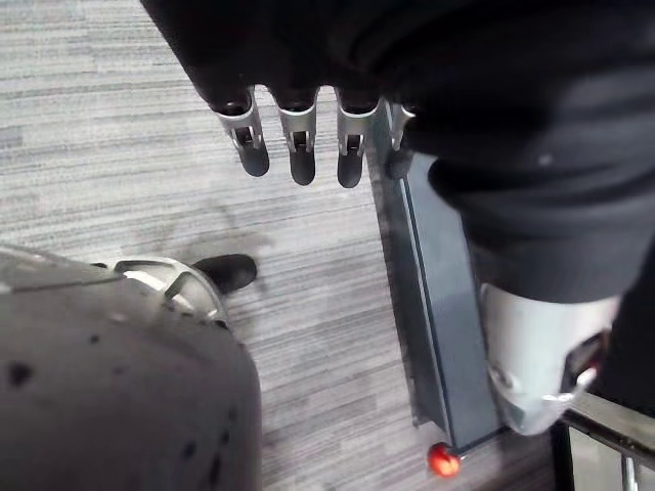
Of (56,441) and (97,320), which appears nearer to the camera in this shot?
(56,441)

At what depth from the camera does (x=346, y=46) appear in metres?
0.070

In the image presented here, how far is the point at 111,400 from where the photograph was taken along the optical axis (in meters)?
0.077

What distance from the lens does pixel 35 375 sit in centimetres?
6.9

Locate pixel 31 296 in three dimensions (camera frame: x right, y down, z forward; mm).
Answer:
(-94, 12, 94)

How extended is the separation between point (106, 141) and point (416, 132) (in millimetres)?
517

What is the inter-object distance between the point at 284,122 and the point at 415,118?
0.282 ft

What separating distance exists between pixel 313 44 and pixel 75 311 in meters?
0.106

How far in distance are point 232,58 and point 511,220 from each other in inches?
3.04

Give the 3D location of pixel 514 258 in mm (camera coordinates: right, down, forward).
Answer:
(40, 1, 70)

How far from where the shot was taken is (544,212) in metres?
0.060

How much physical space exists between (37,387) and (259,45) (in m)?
0.092

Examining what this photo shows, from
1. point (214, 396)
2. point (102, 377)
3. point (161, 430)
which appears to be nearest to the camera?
point (161, 430)

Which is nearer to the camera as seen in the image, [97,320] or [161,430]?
[161,430]

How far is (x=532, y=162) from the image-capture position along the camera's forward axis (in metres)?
0.056

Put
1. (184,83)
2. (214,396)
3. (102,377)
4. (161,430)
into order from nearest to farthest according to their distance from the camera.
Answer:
(161,430), (102,377), (214,396), (184,83)

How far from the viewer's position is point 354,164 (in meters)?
0.174

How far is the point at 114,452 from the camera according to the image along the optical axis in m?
0.069

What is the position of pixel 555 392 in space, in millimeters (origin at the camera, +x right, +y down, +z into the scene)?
(58, 36, 82)

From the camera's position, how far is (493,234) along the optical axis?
0.070 meters

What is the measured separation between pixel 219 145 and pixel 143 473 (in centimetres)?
47.5

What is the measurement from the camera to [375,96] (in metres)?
0.110
